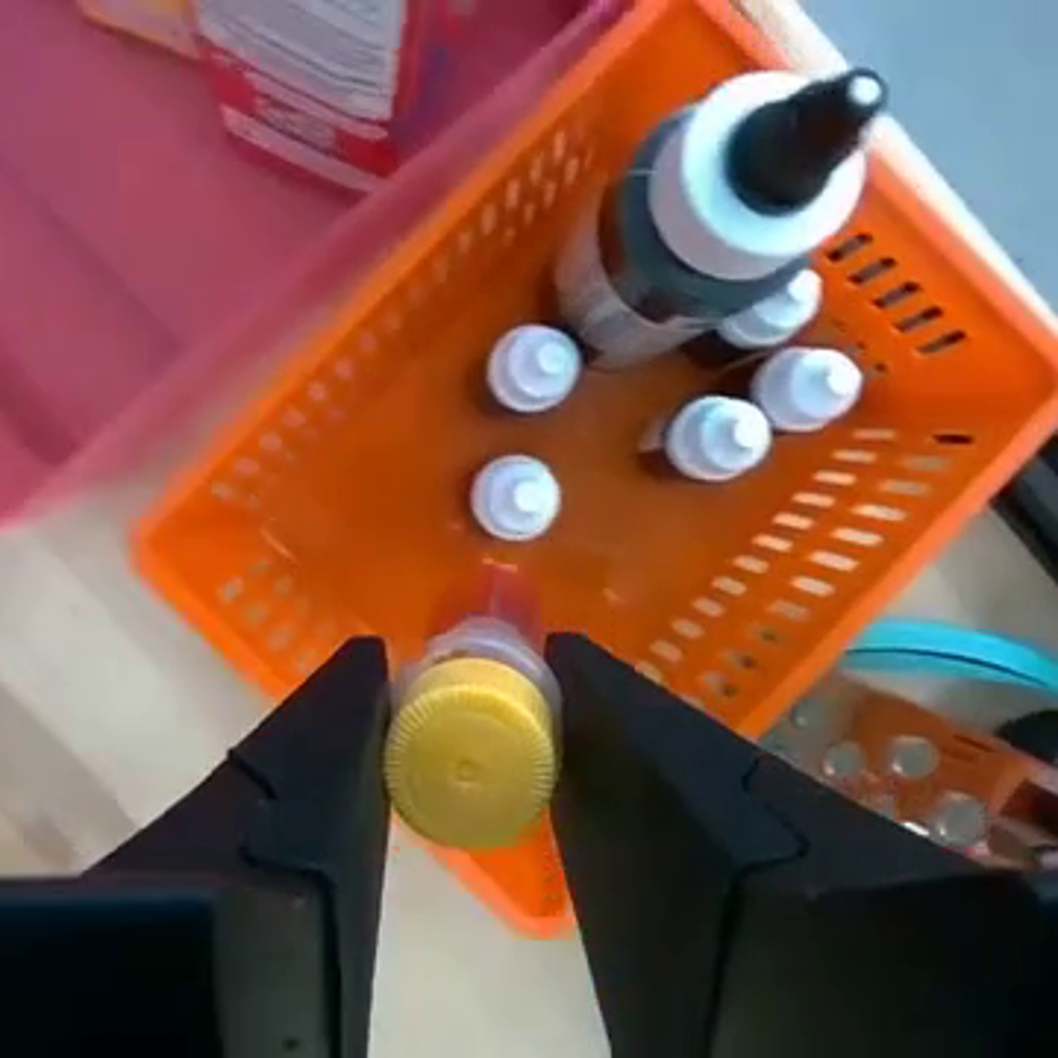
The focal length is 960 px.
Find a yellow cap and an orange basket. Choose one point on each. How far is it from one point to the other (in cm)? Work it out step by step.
Yellow cap: at (468, 739), depth: about 8.6 cm
Orange basket: at (312, 539), depth: about 23.3 cm
Offset across the image: about 3.1 cm
Depth offset = 23.3 - 8.6 = 14.7 cm
Total distance = sqrt(offset across the image^2 + depth offset^2) = sqrt(3.1^2 + 14.7^2) = 15.0 cm
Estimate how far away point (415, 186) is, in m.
0.170
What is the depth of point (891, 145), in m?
0.234
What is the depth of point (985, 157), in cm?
106.8
